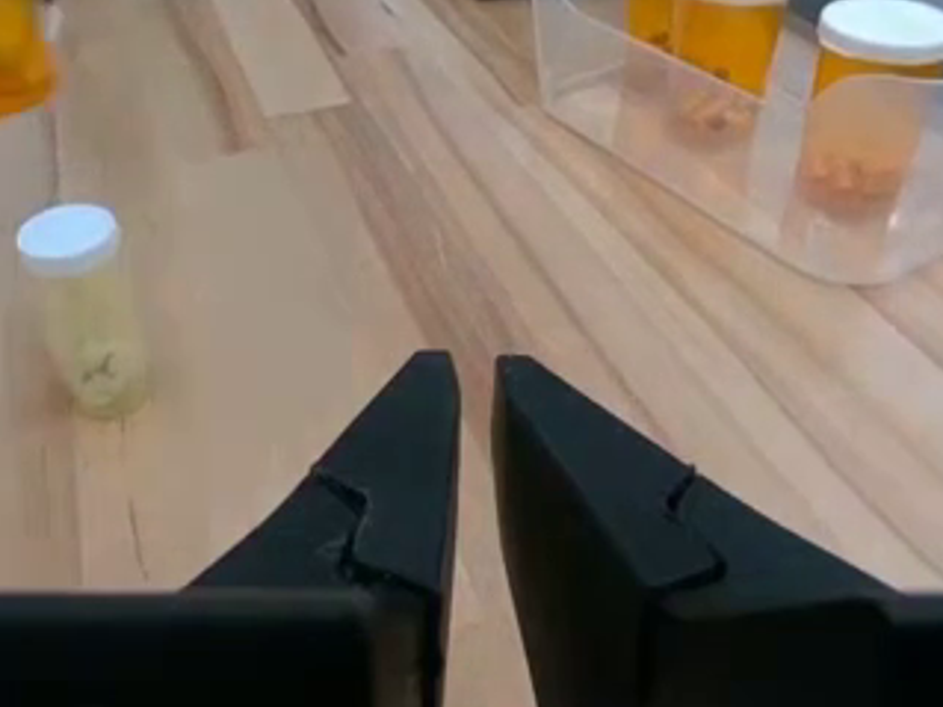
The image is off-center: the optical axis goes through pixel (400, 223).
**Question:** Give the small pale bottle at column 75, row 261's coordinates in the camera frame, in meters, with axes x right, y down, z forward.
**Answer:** -0.087, 0.010, 0.263

